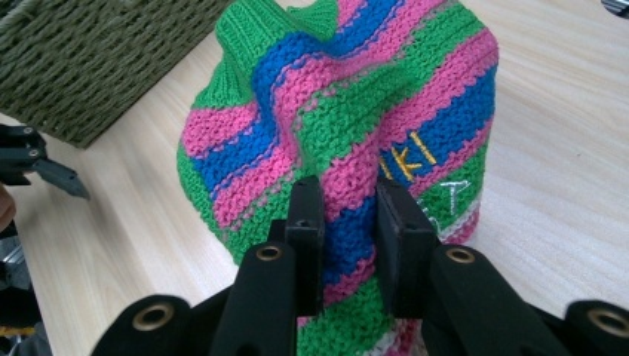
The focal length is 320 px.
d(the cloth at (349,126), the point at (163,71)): 33.7 cm
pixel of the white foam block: Not in this picture
